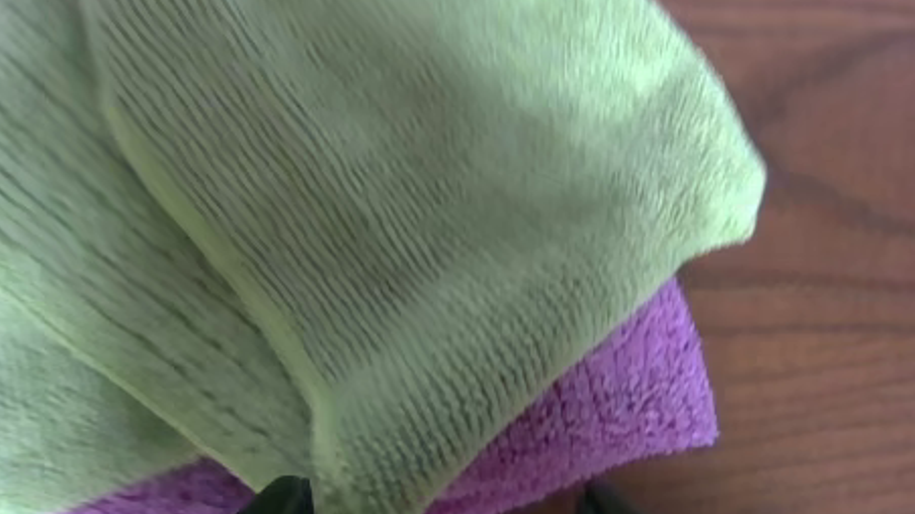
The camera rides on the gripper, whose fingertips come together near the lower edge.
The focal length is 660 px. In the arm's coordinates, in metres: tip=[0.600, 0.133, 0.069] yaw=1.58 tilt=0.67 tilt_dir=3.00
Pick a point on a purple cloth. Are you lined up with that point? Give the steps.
Purple cloth: at (624, 411)
Going straight down, the gripper lands at: (421, 498)
Offset right in the image ≈ 0.050 m
Offset up in the image ≈ 0.016 m
Image right, in the arm's axes = (cos(yaw), sin(yaw)) = (cos(1.58), sin(1.58)) = (-0.009, 1.000)
Image up, in the arm's axes = (-sin(yaw), cos(yaw)) = (-1.000, -0.009)
Move = offset right · image right + offset up · image up = 0.050 · (-0.009, 1.000) + 0.016 · (-1.000, -0.009) = (-0.016, 0.050) m
Target = tip + move = (0.600, 0.133) + (-0.016, 0.050) = (0.584, 0.183) m
Length of the move = √((-0.016)² + 0.050²) = 0.052 m
Lined up (within 0.02 m)? 0.052 ≥ 0.02, so no
